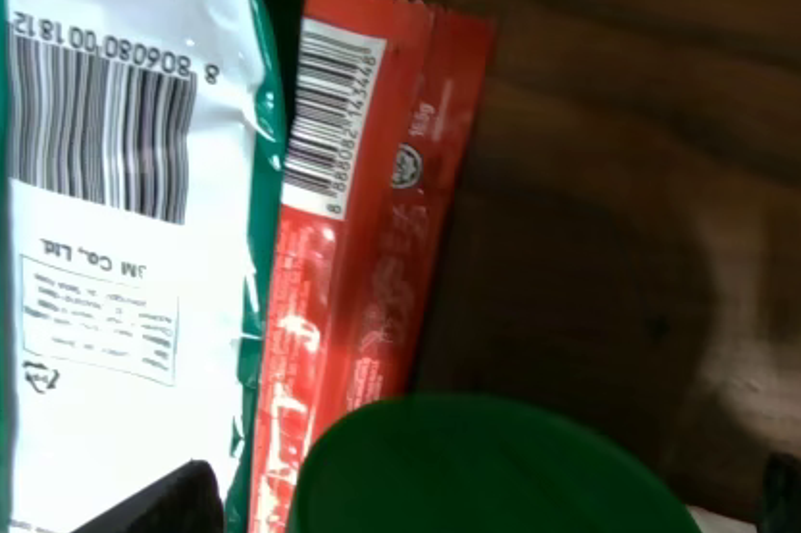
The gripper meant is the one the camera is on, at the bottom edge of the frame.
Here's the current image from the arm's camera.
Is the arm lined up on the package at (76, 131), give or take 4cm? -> Nope.
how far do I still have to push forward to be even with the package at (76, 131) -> The package at (76, 131) lies ahead of the gripper tips, along the gripper axis, by 4.3cm.
